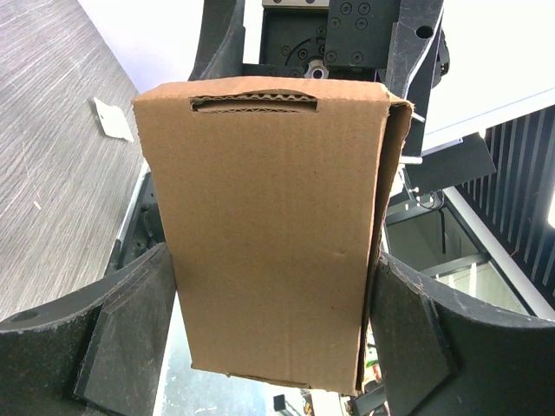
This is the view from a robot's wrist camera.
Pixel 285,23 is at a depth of 8 in.
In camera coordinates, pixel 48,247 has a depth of 12 in.
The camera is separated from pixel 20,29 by 14 in.
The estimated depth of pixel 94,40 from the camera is 20 in.
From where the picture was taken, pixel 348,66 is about 8 in away.
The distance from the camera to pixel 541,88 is 29 in.
